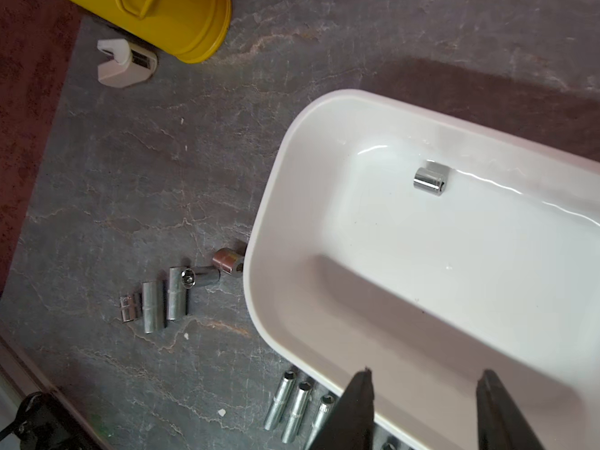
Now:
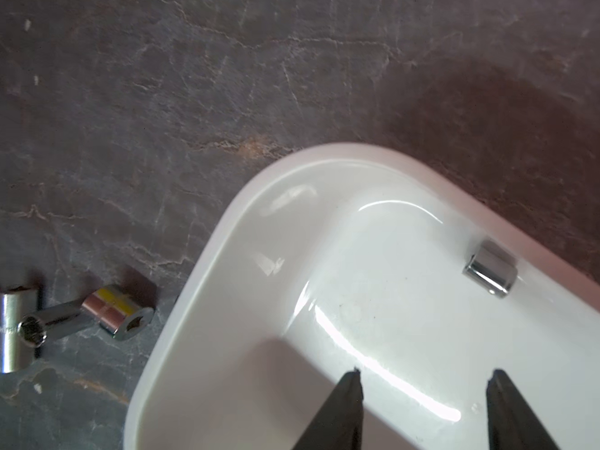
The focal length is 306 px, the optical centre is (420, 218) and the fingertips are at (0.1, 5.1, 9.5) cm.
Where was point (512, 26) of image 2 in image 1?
[422, 36]
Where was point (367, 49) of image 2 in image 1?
[350, 74]
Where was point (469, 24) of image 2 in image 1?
[400, 43]
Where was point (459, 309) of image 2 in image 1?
[416, 209]
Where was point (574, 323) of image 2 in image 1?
[490, 194]
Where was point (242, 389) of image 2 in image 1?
[303, 284]
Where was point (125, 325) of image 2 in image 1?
[235, 267]
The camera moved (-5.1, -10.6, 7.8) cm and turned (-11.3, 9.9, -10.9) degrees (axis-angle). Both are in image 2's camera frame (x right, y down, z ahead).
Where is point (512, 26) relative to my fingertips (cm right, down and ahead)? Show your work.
Same point in image 1: (422, 36)
Lens distortion: small
With the camera's turn undone = (422, 36) rotated by (11.3, -9.9, 10.9) degrees = (412, -60)
Disparity in x = 412 - 512 = -100 px
Pixels from centre = 412 - 420 = -8 px
Depth = (focal length * move right - pixels from centre * move ahead) / disparity = (306 * (-5.1) - (-8) * 7.8) / (-100) = (-1560.6 - (-62.4)) / (-100) = -1498.2 / (-100) = 15.0 cm
Right of the camera: about 4.6 cm
Down from the camera: about -8.8 cm
Offset = (right, down, depth) - fingertips = (4.6, -8.8, 15.0) - (0.1, 5.1, 9.5) = (4.5, -13.9, 5.5) cm
If I closed now, would that point be between the fingertips? no
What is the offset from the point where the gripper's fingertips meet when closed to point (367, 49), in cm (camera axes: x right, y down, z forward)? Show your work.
Same point in image 1: (350, 74)
Lens distortion: small, but non-square pixels can throw off triangulation
Estimated depth: about 15.7 cm
Right of the camera: about -2.7 cm
Down from the camera: about -8.1 cm
Offset = (right, down, depth) - fingertips = (-2.7, -8.1, 15.7) - (0.1, 5.1, 9.5) = (-2.8, -13.2, 6.2) cm
If I closed now, would that point be between the fingertips? no
